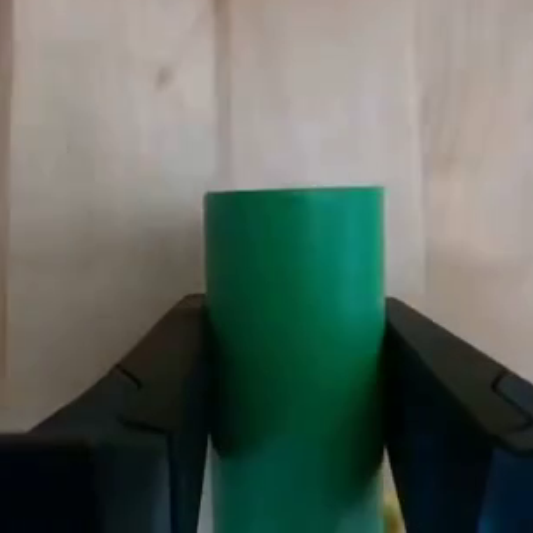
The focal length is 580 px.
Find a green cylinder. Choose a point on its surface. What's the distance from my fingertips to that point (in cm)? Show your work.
Where the fingertips would meet: pixel (296, 315), depth ~ 10.9 cm
Green cylinder: pixel (292, 240), depth ~ 8.4 cm
Forward = object depth - fingertip depth = 8.4 - 10.9 = -2.5 cm
Right of the fingertips ~ -0.3 cm
Down from the fingertips ~ -1.5 cm
Straight-line distance = sqrt(forward**2 + right**2 + down**2) = sqrt((-2.5)**2 + (-0.3)**2 + (-1.5)**2) = 2.9 cm
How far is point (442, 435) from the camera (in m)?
0.07
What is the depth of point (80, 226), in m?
0.12
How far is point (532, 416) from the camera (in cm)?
6.3
